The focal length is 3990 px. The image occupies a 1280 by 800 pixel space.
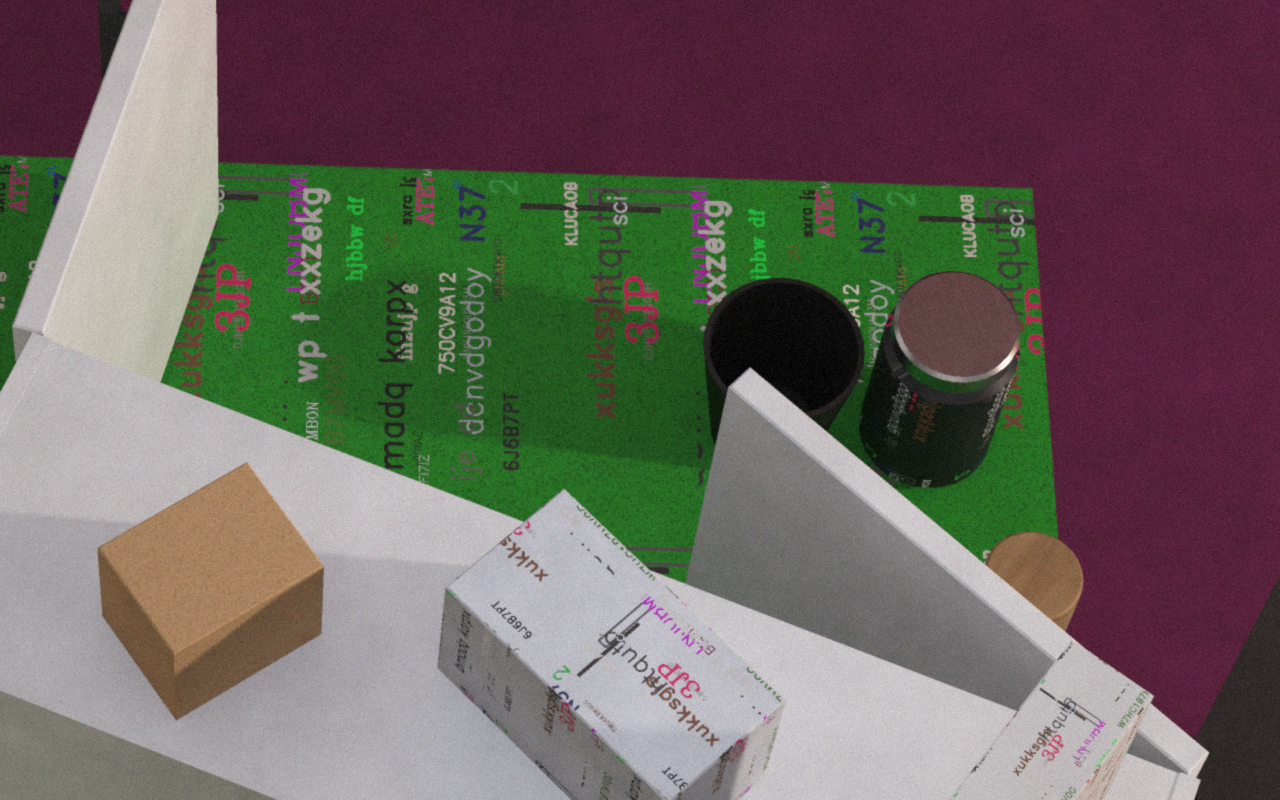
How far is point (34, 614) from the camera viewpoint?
1.645 meters

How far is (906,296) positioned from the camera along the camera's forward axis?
6.507 feet

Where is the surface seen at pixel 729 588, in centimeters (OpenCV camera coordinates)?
(4.2, 8.8, 186.3)

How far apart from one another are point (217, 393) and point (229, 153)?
98.4 centimetres

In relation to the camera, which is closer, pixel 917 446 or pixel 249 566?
pixel 249 566

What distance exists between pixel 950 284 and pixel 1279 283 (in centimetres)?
110.6

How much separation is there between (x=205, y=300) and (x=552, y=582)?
1.790 feet

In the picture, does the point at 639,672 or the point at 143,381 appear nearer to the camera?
the point at 639,672

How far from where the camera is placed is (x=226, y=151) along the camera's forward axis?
3.018 meters

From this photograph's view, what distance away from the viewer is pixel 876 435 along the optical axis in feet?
6.700

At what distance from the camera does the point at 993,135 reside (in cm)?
308.5

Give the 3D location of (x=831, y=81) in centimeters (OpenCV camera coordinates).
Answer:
(14.8, -24.7, 309.6)

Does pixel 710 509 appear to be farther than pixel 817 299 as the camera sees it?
No

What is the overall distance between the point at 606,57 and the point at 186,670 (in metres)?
1.550

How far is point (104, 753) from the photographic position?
1643mm

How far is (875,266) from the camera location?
6.976ft

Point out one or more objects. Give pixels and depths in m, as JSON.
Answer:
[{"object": "box", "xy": [603, 668], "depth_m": 1.570}, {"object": "cup", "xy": [784, 346], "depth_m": 2.058}]

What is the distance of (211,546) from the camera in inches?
62.78
